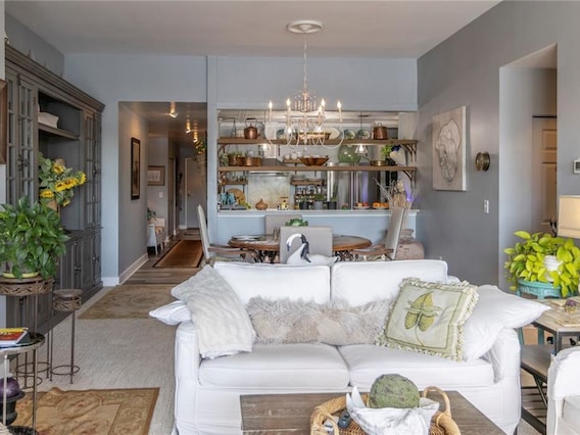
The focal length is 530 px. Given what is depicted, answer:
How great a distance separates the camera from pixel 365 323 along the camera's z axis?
2.91 meters

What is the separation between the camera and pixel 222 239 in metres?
6.85

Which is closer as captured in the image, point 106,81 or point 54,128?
point 54,128

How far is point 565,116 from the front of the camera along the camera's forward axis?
3745mm

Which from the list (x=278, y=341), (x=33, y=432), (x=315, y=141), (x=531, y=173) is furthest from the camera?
(x=315, y=141)

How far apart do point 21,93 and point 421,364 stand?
3.67 metres

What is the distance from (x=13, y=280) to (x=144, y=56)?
4229mm

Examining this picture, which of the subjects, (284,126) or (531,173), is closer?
(531,173)

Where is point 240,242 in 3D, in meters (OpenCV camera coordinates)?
(-0.48, 0.24, 5.14)

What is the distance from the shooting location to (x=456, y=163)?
18.3ft

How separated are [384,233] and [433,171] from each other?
3.84 feet

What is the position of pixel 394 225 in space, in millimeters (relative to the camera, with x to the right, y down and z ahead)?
(1068, 78, 5425)

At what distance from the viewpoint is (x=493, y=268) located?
4.88 meters

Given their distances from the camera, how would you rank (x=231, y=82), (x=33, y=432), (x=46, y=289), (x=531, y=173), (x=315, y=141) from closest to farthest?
1. (x=33, y=432)
2. (x=46, y=289)
3. (x=531, y=173)
4. (x=315, y=141)
5. (x=231, y=82)

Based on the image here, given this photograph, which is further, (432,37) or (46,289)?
(432,37)

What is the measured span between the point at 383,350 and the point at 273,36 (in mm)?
4089

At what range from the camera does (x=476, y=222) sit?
5197 millimetres

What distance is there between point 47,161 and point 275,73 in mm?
3068

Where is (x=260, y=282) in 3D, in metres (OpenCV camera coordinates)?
(-0.17, 0.38, 3.08)

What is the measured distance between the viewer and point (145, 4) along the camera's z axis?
186 inches

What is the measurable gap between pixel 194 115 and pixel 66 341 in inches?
182

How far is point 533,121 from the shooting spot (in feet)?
15.5

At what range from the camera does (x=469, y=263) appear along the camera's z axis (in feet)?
17.7
